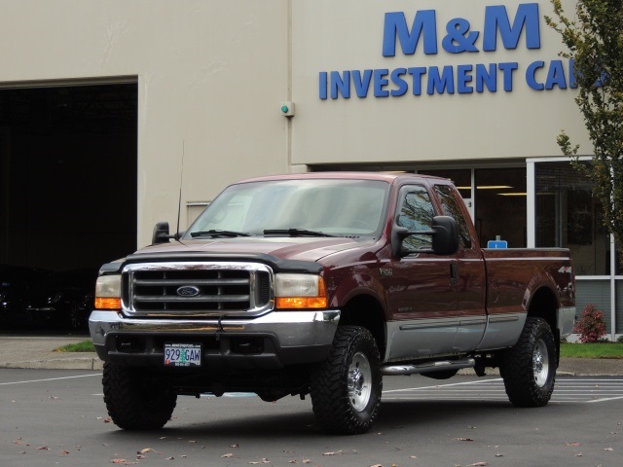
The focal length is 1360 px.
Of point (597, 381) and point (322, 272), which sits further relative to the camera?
point (597, 381)

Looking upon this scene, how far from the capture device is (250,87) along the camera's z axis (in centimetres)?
2567

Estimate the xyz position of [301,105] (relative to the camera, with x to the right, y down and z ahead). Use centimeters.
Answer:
(-19, -238, 2533)

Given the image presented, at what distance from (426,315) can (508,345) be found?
5.82 ft

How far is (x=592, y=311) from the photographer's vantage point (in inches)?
920

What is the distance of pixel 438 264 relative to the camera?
38.8ft

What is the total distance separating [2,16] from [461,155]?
32.3 feet

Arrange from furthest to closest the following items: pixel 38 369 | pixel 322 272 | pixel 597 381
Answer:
pixel 38 369 > pixel 597 381 > pixel 322 272

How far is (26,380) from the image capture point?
1780 cm

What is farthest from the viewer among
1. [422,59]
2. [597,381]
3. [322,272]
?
[422,59]

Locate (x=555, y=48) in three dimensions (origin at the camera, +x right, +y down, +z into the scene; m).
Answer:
(4.23, -3.21, 23.64)

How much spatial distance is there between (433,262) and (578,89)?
41.3 ft

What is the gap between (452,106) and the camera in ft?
79.7

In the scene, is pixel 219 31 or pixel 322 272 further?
pixel 219 31

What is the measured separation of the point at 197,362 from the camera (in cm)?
1007

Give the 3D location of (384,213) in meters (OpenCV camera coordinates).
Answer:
(0.61, -0.17, 11.50)

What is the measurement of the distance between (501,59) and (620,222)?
4.11 m

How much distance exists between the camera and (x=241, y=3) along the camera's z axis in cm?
2580

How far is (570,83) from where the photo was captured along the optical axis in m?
23.5

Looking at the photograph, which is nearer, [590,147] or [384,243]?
[384,243]

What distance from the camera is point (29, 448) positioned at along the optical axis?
9984mm

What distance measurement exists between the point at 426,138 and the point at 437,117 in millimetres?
429

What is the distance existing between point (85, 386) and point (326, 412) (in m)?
7.15
